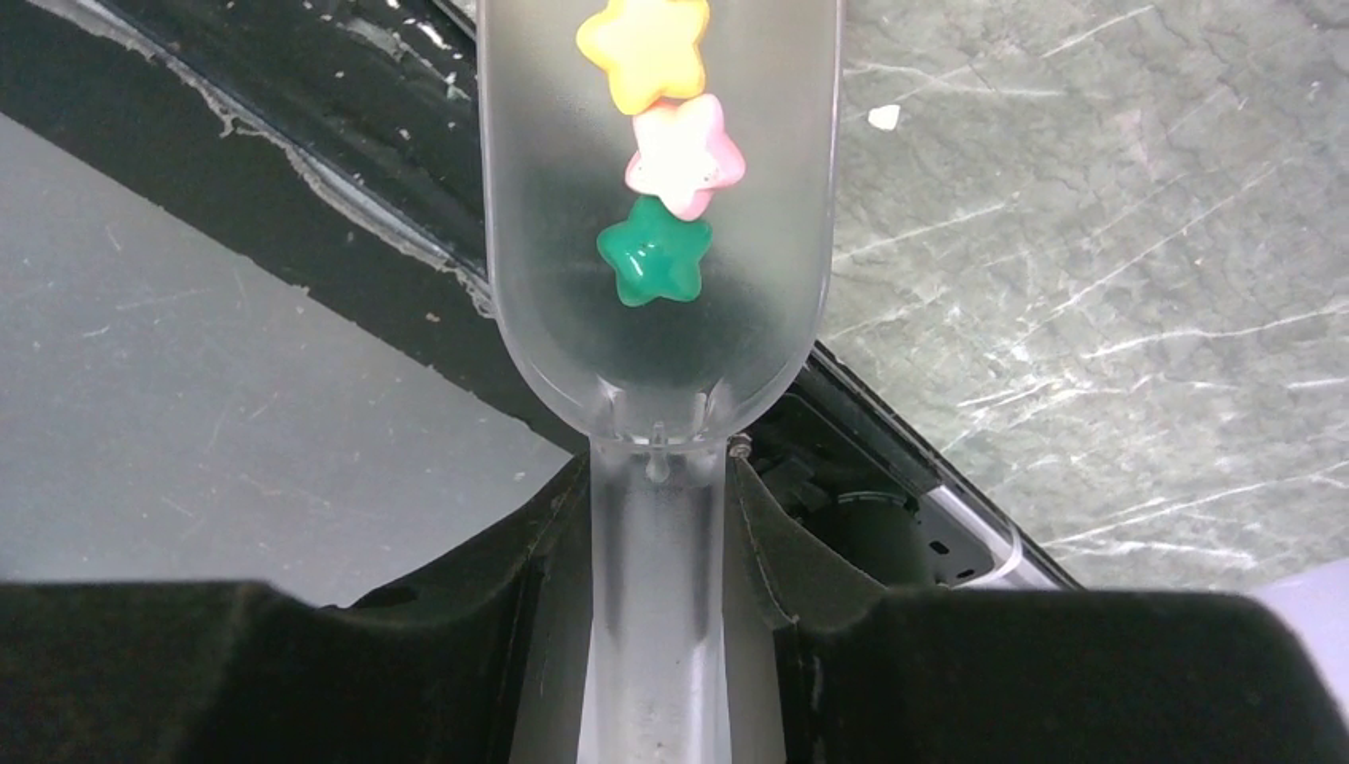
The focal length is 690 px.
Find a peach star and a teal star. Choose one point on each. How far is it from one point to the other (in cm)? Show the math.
Peach star: pixel (686, 163), depth: about 11.5 cm
Teal star: pixel (653, 247), depth: about 11.7 cm
Difference in the image plane: about 1.5 cm
Depth difference = 11.7 - 11.5 = 0.2 cm
Straight-line distance = sqrt(difference in the image plane^2 + depth difference^2) = sqrt(1.5^2 + 0.2^2) = 1.5 cm
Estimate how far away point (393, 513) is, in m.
0.358
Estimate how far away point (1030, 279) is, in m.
0.269
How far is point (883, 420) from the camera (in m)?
0.322
